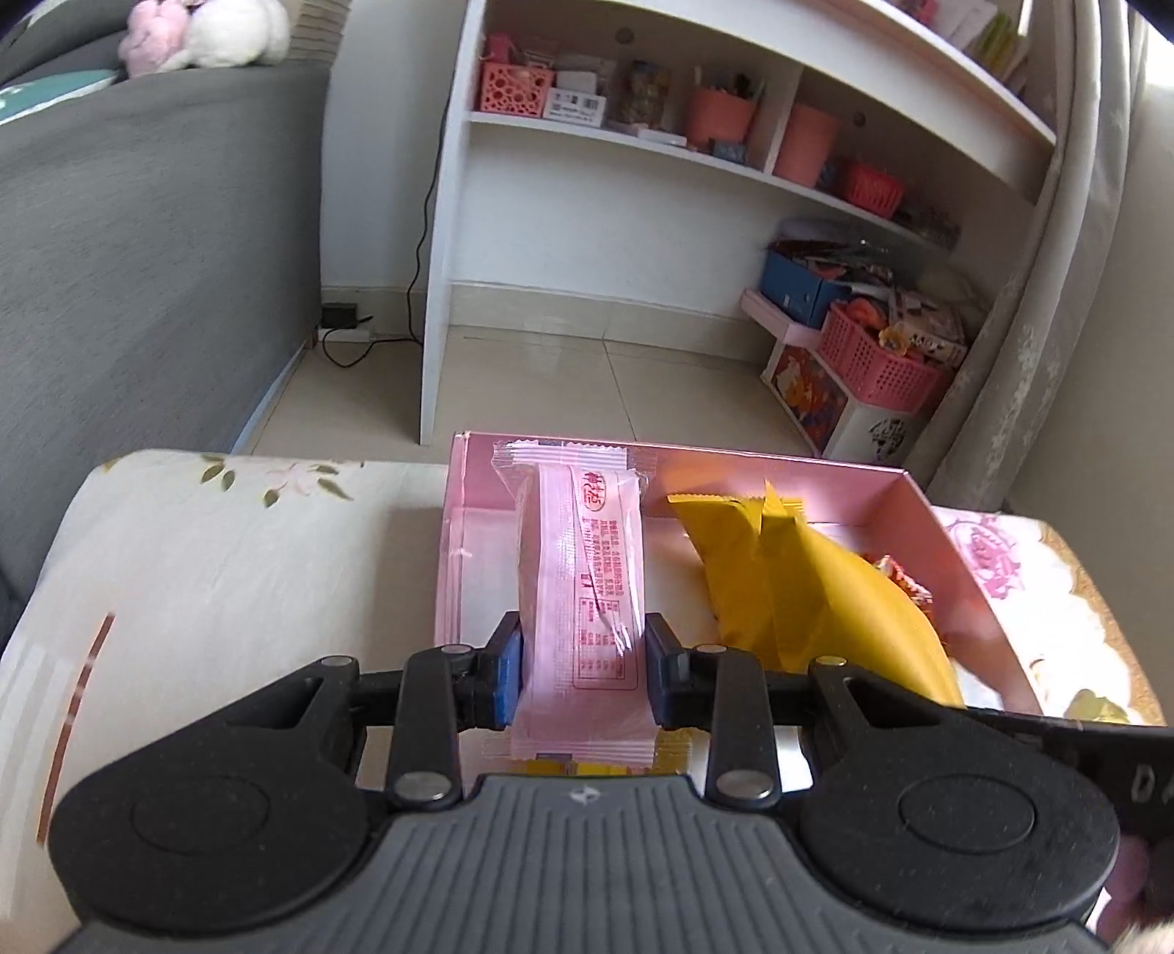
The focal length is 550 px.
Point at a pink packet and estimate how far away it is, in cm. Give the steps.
Location: (580, 544)
Opposite edges: (520, 607), (643, 600)
Size in pixels = sqrt((643 - 520)^2 + (607 - 600)^2) = 123 px
Real size ≈ 3.2 cm
Depth = focal length * real size / size in pixels = 550 * 3.2 / 123 = 14.3 cm
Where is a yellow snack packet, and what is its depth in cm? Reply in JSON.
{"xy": [833, 604], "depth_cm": 13.7}
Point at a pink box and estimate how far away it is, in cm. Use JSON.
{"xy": [870, 508], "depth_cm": 29.6}
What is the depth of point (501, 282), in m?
1.04
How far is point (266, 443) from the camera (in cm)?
69.2
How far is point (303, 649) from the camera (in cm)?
18.7
